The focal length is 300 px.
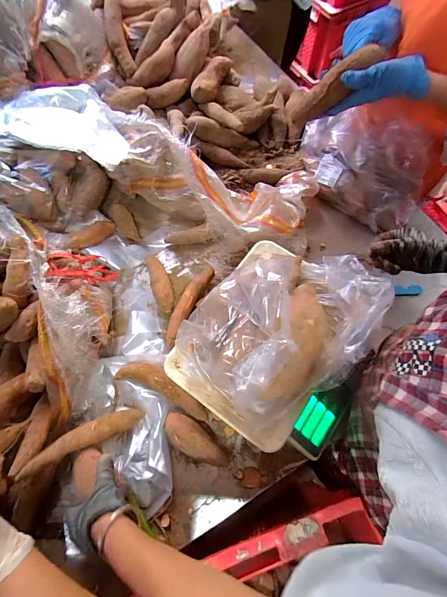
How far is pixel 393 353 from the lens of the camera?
0.424m

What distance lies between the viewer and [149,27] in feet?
2.501

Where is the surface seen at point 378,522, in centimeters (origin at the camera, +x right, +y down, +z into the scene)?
(21.8, 31.7, 41.8)

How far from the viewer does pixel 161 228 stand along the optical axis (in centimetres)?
68.7

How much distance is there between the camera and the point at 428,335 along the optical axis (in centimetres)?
27.3

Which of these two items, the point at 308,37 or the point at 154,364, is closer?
the point at 154,364

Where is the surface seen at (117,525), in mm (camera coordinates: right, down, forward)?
(-124, 267, 348)

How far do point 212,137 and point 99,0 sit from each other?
0.449m

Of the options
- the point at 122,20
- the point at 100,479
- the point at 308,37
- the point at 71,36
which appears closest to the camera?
the point at 100,479

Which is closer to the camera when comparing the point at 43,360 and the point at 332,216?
the point at 43,360

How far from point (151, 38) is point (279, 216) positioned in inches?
23.74

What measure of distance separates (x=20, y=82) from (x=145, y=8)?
1.289ft

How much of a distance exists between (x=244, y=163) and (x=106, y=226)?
1.210 ft

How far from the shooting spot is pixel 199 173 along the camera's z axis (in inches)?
23.01

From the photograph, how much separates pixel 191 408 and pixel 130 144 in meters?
0.547

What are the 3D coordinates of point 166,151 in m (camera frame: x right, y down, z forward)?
(-0.118, -0.305, 0.614)

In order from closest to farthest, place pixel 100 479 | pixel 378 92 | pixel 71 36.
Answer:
pixel 100 479
pixel 378 92
pixel 71 36

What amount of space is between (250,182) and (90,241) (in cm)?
39.0

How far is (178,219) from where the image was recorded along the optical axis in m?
0.690

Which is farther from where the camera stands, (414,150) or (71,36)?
(71,36)

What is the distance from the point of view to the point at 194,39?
0.747 m

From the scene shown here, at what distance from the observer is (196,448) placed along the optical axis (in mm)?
483

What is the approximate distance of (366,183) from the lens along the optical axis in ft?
2.006
